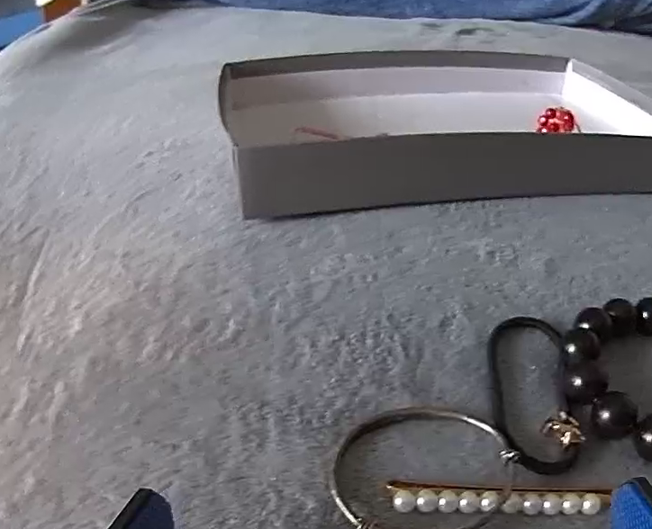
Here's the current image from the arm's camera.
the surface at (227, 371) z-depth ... 17.3 centimeters
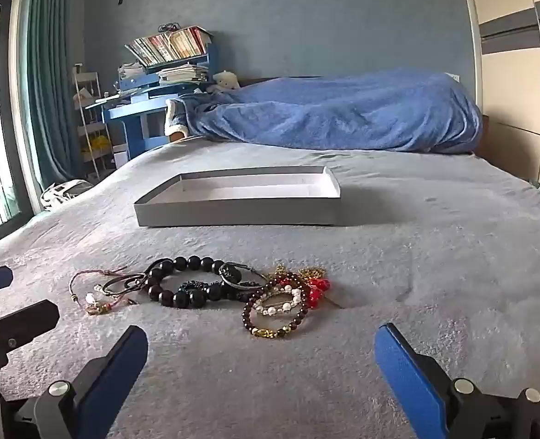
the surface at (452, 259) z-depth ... 26.7 centimeters
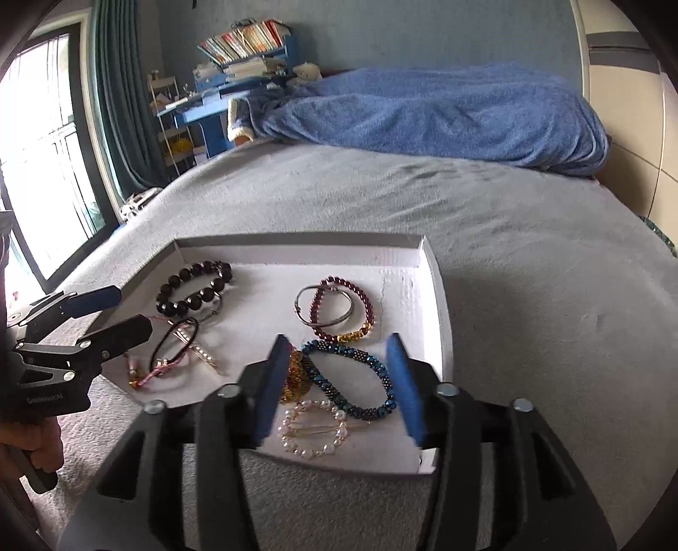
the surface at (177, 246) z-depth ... 28.3 centimeters
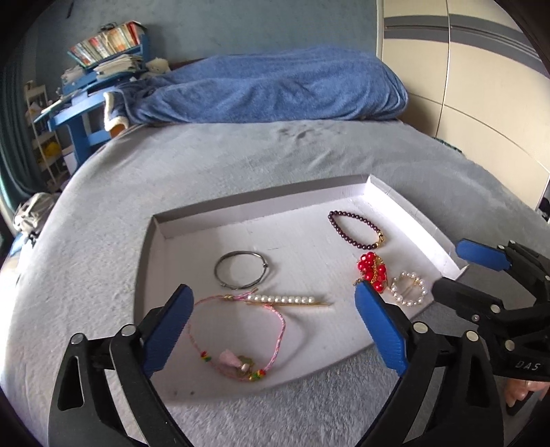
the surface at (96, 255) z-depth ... 20.0 centimeters
